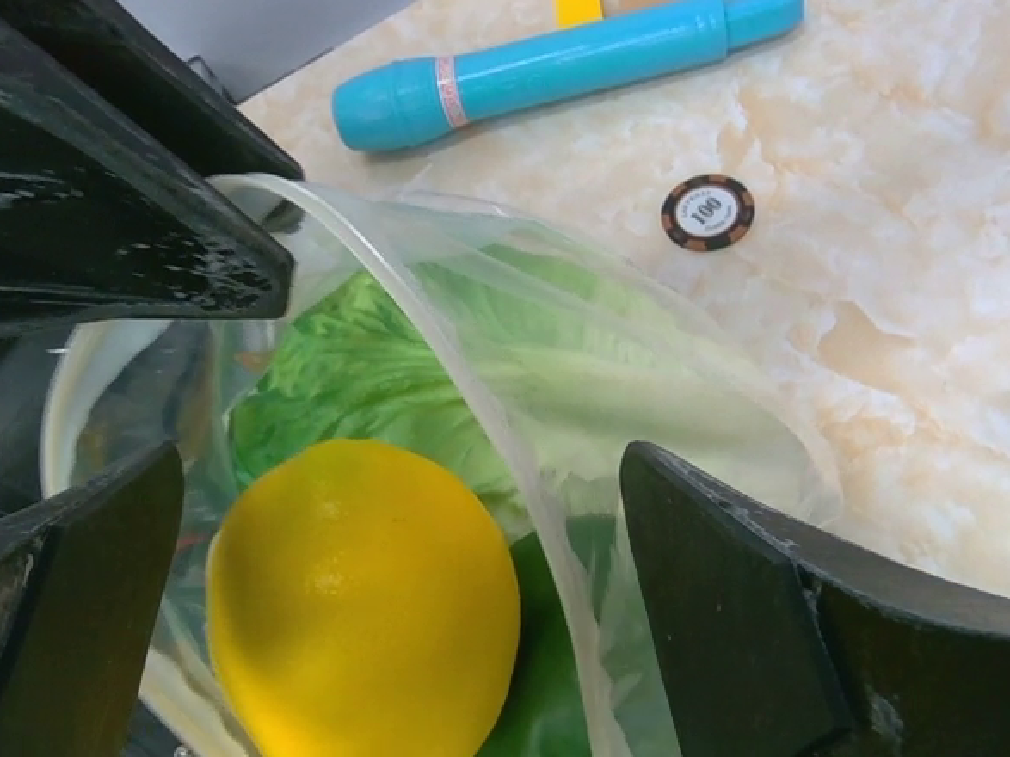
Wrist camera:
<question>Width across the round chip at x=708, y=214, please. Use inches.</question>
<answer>1.5 in</answer>
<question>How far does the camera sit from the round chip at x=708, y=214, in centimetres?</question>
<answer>33.5 cm</answer>
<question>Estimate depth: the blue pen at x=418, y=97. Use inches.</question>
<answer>15.1 in</answer>
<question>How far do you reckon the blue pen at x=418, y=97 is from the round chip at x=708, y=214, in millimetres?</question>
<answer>156 mm</answer>
